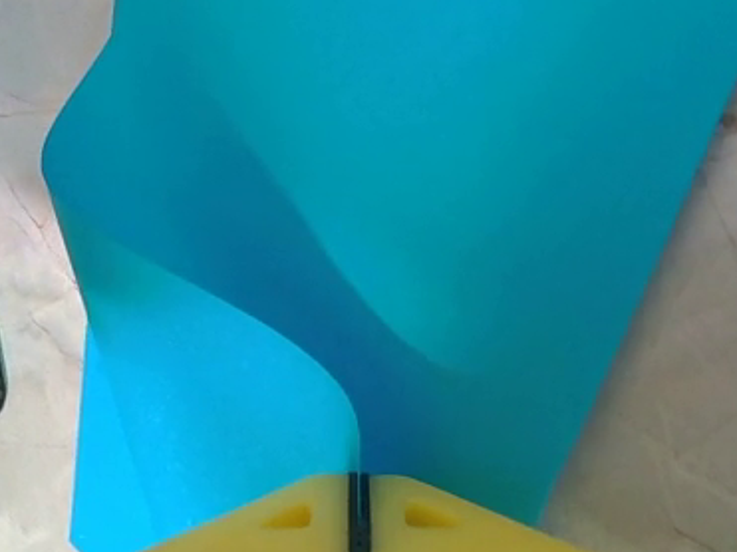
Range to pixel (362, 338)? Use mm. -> 108 mm.
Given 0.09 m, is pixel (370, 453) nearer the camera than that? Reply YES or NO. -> NO.
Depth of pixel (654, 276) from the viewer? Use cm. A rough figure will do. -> 8 cm.
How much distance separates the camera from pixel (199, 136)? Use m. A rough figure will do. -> 0.12 m.
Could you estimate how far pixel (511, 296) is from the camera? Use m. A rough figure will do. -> 0.09 m.
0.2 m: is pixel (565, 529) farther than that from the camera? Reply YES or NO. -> NO.
